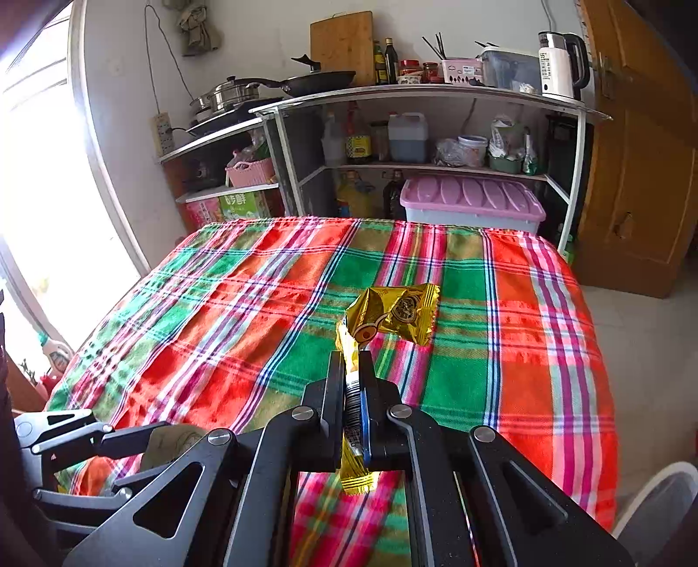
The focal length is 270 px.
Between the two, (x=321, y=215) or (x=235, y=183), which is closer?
(x=235, y=183)

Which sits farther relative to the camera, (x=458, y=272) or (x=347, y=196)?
(x=347, y=196)

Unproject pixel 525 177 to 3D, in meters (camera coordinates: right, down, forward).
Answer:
(0.722, -0.468, 0.834)

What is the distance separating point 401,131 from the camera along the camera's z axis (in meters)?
0.910

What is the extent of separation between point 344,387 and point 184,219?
1469mm

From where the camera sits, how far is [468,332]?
0.192m

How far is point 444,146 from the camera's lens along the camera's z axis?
2.953 ft

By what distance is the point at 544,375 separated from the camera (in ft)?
0.482

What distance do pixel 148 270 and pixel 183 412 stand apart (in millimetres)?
1287

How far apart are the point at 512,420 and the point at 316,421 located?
13.2 cm

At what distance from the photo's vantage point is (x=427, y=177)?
101.4 centimetres

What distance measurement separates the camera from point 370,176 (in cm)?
114.1

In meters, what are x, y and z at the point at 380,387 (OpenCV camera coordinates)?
(0.012, 0.034, 0.094)

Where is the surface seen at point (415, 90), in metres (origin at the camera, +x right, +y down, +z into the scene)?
(0.197, -0.586, 0.591)

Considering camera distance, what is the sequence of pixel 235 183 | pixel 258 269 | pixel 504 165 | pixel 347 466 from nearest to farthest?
pixel 347 466 → pixel 258 269 → pixel 504 165 → pixel 235 183

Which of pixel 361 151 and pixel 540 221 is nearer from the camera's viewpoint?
pixel 540 221

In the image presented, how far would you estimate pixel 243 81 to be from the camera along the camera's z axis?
2.093 ft

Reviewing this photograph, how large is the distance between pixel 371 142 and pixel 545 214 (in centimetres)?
74.6

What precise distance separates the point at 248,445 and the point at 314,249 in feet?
0.847

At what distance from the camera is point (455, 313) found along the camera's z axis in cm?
20.9

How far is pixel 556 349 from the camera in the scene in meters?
0.158

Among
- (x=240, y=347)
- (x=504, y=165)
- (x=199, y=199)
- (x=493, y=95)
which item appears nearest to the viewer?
(x=240, y=347)

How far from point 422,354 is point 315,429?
5.10 inches
